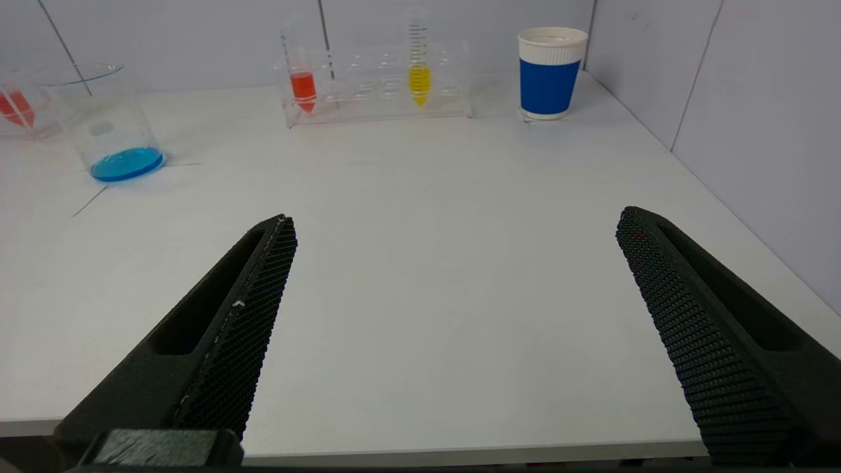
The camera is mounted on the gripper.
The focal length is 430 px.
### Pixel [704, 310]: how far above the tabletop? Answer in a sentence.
Its height is 15.2 cm.

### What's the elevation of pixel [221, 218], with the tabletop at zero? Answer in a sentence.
Its height is 0.0 cm.

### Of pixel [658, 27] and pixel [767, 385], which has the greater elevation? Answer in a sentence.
Pixel [767, 385] is higher.

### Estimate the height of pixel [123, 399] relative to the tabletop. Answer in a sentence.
Its height is 15.9 cm.

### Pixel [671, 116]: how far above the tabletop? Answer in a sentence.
It's 2.9 cm up.

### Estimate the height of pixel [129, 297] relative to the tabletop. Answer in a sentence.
Its height is 0.0 cm.

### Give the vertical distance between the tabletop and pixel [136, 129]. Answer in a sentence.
It's 4.7 cm up.

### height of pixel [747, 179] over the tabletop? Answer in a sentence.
It's 3.0 cm up.

